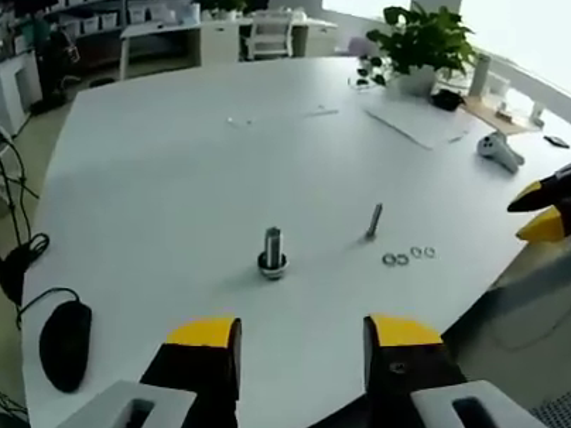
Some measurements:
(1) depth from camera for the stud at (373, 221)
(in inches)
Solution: 15.9 inches from the camera.
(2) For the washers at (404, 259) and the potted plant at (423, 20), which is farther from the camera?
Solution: The potted plant sits farther back.
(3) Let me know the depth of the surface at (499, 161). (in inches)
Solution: Depth: 25.0 inches.
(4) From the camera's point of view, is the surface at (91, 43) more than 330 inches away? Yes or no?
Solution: No
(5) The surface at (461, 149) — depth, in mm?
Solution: Approximately 682 millimetres.
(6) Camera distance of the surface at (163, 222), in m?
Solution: Estimated at 0.425 metres.
